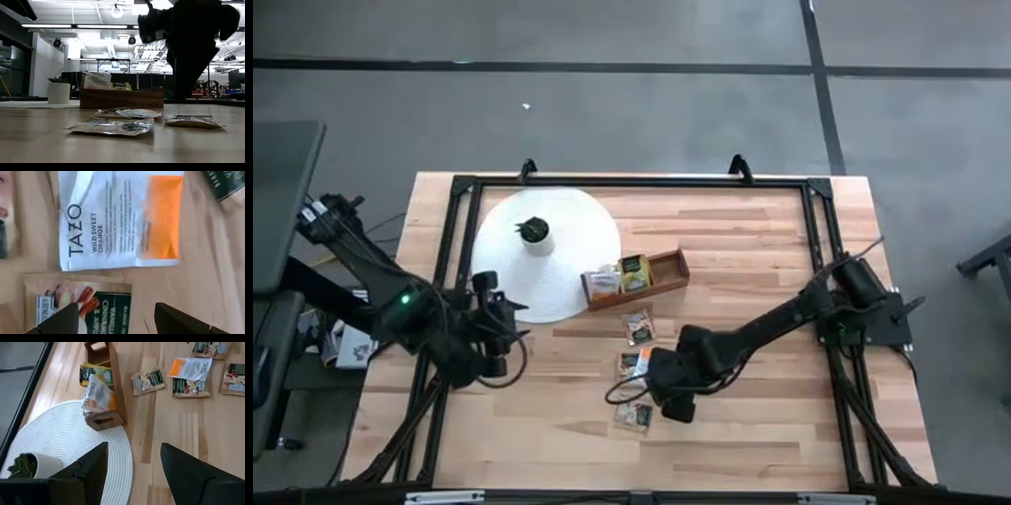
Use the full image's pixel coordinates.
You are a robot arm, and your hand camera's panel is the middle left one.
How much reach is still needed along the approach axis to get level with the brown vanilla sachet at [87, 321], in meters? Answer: About 0.020 meters along the axis.
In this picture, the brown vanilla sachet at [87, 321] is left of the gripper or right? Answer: I'd say left.
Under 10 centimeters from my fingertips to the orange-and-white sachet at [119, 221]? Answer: Yes
